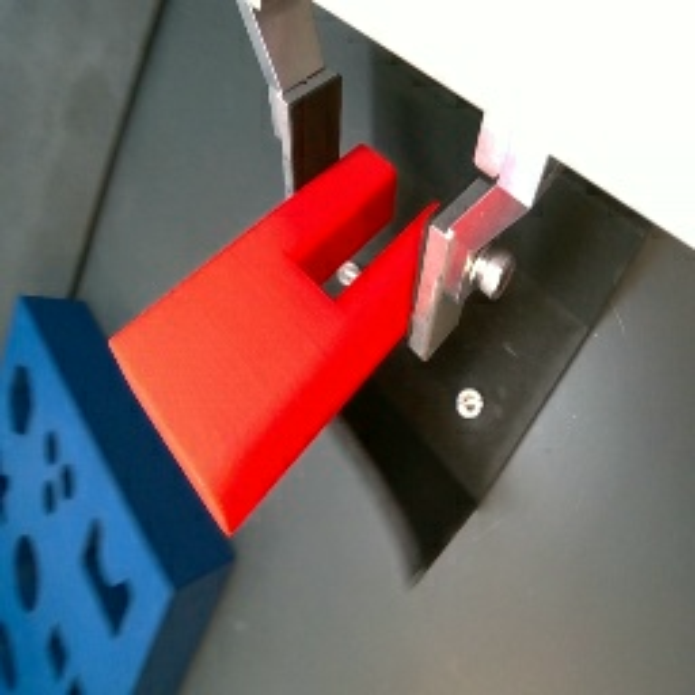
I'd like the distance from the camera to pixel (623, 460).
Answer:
About 0.163 m from the camera.
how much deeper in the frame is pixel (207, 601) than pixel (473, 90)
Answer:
0.186 m farther.
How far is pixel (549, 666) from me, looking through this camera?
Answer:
That's 0.175 m.
